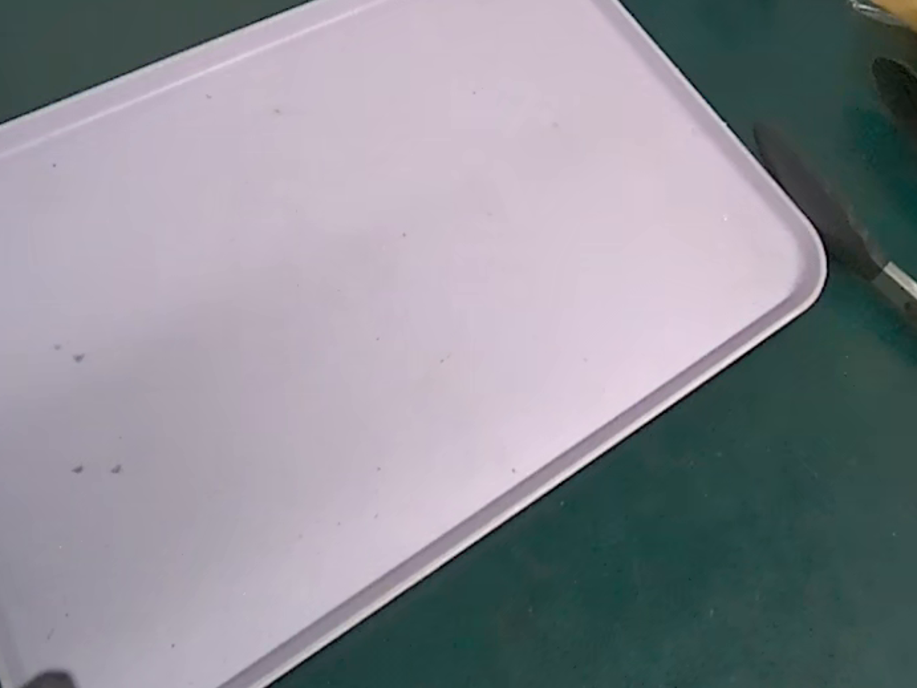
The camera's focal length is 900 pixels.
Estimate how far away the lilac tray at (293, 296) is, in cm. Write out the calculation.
True size ≈ 27.3 cm
Edge pixels: (141, 70), (468, 544)
Size in the image = sqrt((468 - 141)^2 + (544 - 70)^2) = 576 px
Distance = focal length * true size / size in the image = 900 * 27.3 / 576 = 42.7 cm
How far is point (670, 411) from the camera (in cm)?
39.6
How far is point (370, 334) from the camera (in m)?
0.40
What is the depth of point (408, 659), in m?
0.33
